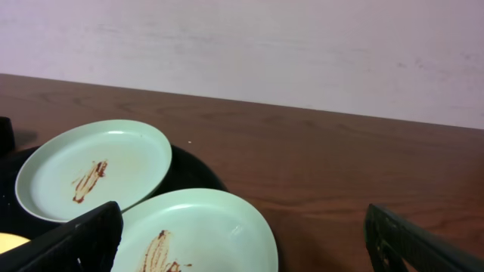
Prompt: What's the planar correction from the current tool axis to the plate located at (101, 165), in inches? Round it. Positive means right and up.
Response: -8, -4

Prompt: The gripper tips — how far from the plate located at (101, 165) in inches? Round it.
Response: 12

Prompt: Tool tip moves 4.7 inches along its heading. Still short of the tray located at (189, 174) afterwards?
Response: Yes.

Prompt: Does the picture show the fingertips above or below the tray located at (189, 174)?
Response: Below.

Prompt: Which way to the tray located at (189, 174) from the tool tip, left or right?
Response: left

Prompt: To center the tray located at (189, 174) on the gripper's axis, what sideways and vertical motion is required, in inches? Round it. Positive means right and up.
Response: -3, -5

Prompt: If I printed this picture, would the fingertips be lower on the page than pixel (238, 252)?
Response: No.

